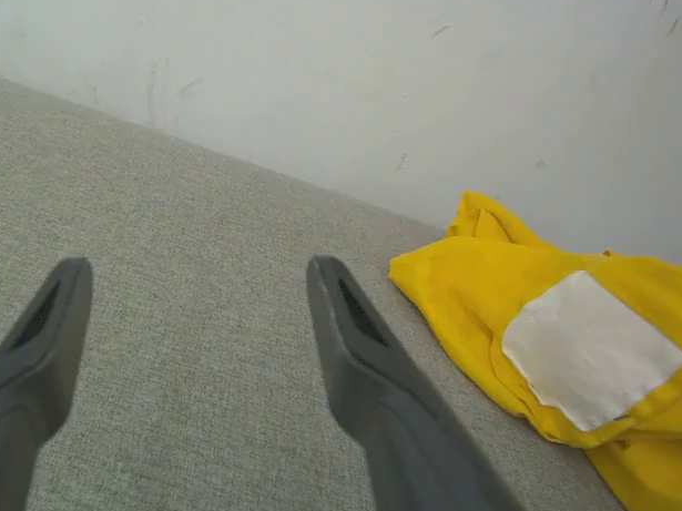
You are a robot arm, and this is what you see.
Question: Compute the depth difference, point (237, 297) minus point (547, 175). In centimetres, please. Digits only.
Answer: -32.6

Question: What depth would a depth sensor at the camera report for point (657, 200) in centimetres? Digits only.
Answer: 61.8

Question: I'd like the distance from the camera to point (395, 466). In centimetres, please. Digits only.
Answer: 7.3

